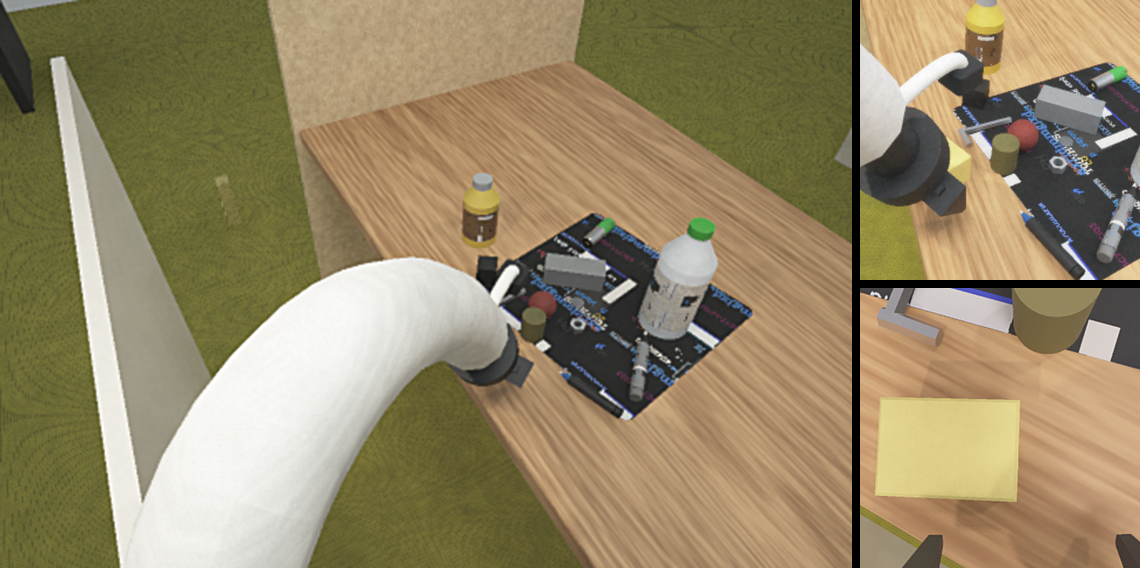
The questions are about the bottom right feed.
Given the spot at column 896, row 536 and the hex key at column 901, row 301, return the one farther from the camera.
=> The spot at column 896, row 536
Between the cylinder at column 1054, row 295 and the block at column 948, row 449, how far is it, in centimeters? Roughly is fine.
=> Approx. 6 centimeters
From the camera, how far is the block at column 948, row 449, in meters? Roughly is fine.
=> Approx. 0.11 meters
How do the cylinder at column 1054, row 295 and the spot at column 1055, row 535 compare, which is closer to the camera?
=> The cylinder at column 1054, row 295
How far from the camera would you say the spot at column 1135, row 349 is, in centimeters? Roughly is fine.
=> Approx. 15 centimeters
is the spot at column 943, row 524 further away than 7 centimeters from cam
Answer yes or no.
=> Yes
